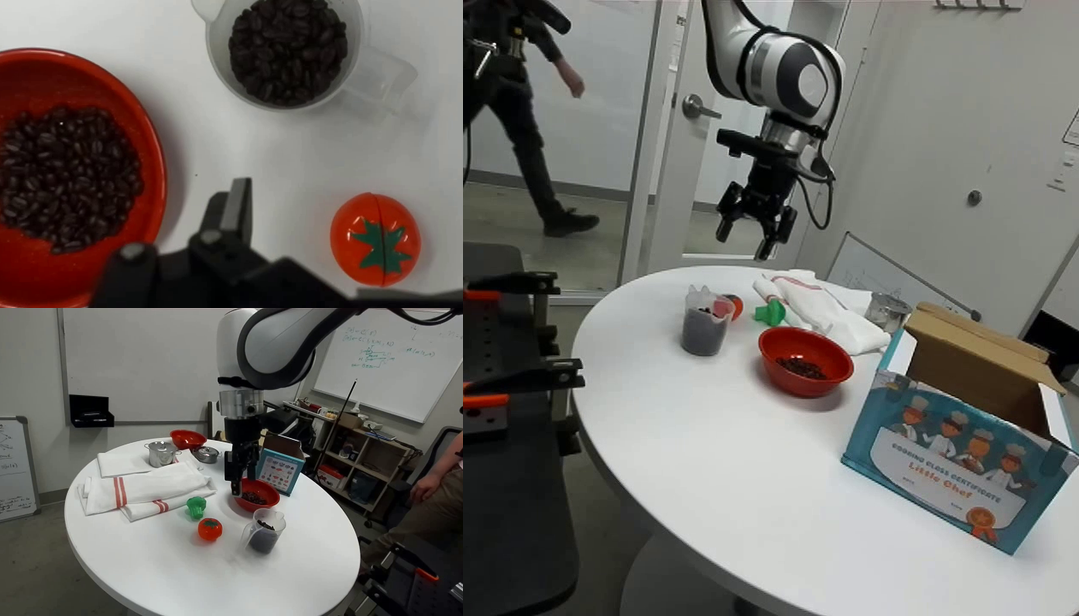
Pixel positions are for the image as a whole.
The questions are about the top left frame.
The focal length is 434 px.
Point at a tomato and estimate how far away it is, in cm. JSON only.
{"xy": [352, 246], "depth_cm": 27.1}
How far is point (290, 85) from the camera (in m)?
0.261
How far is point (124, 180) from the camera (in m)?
0.310
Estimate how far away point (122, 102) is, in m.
0.284
